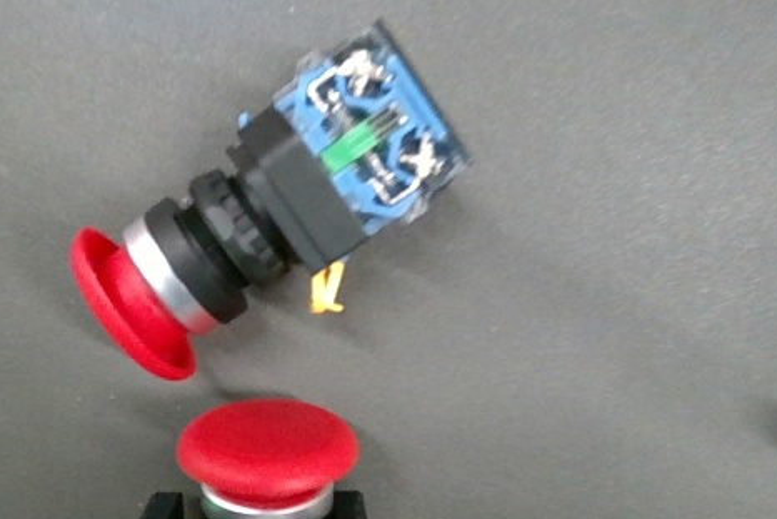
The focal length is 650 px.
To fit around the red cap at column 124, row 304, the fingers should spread 1.1 cm.
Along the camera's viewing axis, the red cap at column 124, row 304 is 12.7 cm out.
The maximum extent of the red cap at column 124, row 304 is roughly 3.6 cm.
